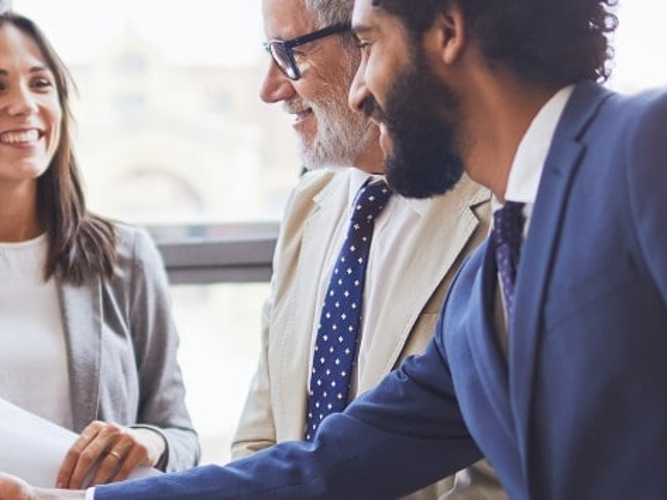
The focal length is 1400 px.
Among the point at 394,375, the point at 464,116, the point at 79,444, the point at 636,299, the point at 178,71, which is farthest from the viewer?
the point at 178,71

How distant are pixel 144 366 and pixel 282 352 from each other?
470 millimetres

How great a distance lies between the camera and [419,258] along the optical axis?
72.8 inches

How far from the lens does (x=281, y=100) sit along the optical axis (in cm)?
214

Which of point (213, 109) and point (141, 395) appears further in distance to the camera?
point (213, 109)

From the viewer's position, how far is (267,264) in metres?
3.16

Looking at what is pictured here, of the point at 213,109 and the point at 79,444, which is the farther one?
the point at 213,109

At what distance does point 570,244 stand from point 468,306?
0.99 ft

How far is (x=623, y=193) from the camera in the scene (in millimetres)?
1101

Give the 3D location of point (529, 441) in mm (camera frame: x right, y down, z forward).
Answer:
(169, 167, 1238)

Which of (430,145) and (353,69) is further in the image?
(353,69)

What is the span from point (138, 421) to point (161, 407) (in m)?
0.05

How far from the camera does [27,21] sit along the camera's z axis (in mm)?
2411

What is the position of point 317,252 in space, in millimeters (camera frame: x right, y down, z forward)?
(-23, 4, 2048)

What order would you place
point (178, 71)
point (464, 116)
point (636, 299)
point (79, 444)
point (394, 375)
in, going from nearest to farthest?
point (636, 299) → point (464, 116) → point (394, 375) → point (79, 444) → point (178, 71)

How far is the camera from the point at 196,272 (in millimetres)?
3166

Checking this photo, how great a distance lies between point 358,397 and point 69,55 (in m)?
1.68

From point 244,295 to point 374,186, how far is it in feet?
4.14

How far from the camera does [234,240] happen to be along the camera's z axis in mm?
3163

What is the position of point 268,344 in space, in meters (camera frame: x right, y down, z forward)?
(-0.10, 0.14, 2.09)

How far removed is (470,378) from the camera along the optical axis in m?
1.43

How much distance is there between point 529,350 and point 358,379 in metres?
0.71

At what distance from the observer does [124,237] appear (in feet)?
8.10
